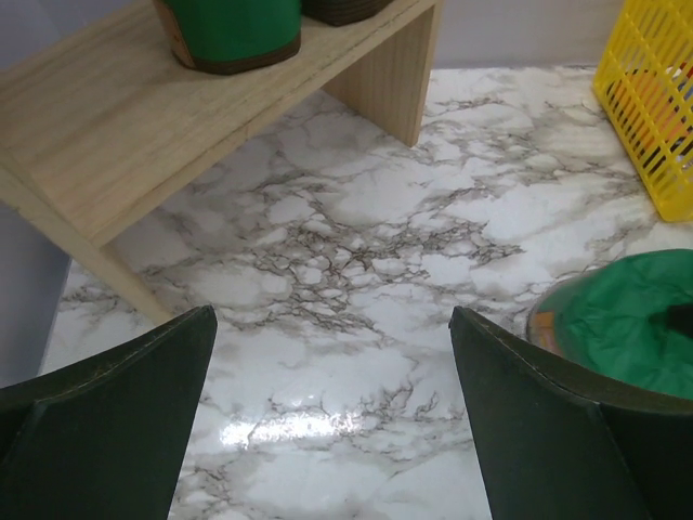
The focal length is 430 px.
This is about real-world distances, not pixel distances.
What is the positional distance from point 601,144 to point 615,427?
64.2 centimetres

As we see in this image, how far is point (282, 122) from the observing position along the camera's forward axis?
2.002 feet

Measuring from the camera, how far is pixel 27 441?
0.07 m

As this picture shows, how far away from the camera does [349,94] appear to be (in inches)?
23.73

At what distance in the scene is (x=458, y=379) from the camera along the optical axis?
1.448 ft

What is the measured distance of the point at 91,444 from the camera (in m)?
0.08

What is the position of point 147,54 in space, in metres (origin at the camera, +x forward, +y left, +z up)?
(0.356, 0.171, 0.178)

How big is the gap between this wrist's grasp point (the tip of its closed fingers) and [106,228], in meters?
0.21

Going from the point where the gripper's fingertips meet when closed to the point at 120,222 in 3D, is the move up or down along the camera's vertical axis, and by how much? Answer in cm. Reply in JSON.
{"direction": "up", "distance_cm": 4.8}

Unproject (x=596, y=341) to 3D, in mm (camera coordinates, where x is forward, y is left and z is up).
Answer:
(267, -157, -49)

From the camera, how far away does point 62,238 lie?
258mm

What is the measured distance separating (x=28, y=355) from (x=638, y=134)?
77.5cm

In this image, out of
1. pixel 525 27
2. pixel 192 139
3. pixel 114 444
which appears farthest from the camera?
pixel 525 27

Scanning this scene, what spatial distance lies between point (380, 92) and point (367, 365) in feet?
1.14

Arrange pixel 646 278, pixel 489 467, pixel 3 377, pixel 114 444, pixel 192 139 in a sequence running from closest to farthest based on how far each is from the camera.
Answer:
pixel 114 444 → pixel 489 467 → pixel 646 278 → pixel 192 139 → pixel 3 377

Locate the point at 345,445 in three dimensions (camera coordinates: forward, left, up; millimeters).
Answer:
(414, 3, -177)

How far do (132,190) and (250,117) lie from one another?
3.96 inches

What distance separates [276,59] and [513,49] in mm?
462

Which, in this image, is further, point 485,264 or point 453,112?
point 453,112

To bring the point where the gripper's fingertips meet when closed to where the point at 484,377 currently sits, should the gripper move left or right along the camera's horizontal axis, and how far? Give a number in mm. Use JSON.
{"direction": "right", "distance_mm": 43}

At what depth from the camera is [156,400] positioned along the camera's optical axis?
0.349 feet

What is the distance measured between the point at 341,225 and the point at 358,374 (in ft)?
0.60

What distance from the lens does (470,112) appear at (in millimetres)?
616

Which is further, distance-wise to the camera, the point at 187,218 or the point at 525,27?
the point at 525,27

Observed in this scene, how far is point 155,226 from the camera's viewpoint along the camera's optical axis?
1.743 feet

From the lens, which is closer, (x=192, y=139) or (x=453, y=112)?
(x=192, y=139)

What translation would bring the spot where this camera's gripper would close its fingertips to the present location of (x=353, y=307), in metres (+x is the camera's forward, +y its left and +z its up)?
(0.330, -0.011, -0.028)
